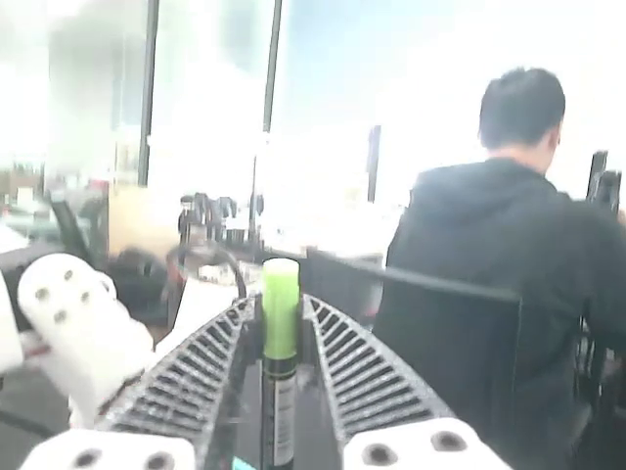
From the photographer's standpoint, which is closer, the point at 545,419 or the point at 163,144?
the point at 545,419

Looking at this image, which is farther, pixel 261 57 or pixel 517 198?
pixel 261 57

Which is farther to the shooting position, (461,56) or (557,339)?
(461,56)

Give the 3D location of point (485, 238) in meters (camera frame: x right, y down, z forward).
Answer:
(0.304, 0.016, 0.761)

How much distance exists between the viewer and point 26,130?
7.878ft

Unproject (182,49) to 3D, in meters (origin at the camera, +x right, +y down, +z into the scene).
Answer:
(-0.798, -1.144, 2.845)

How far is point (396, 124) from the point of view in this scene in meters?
2.57

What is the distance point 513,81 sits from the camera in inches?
33.22

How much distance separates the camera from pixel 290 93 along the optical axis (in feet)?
10.14

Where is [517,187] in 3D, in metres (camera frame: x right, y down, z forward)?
(0.364, -0.071, 0.771)

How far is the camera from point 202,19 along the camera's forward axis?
2906 millimetres

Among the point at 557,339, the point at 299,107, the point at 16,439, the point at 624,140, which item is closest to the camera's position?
the point at 16,439

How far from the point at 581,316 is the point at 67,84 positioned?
2.73 meters

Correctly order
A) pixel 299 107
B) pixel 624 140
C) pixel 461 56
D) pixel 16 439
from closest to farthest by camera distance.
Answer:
pixel 16 439 → pixel 624 140 → pixel 461 56 → pixel 299 107

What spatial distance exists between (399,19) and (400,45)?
15.4 cm

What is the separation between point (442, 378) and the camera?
2.434 feet

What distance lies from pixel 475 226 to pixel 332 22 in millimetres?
2501

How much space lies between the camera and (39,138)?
244.4 centimetres

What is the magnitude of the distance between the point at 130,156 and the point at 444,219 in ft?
7.85

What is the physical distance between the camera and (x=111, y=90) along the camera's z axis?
8.767ft

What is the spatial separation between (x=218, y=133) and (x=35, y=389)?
2564mm

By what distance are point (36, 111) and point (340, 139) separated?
1.73 m

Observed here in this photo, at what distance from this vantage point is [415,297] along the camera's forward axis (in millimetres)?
773
